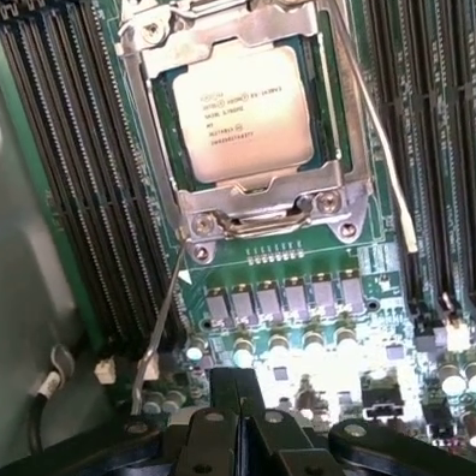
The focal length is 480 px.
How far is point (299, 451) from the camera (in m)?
0.091
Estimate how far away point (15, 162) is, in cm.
18.8
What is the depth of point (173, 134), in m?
0.172
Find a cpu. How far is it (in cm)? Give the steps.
Pixel: (244, 109)
Endpoints: (179, 123), (305, 93)
Size in the image = √((305 − 179)² + (123 − 93)²) = 130 px
Actual size ≈ 4.3 cm
Distance from the camera = focal length × actual size / size in the image = 480 × 4.3 / 130 = 15.9 cm
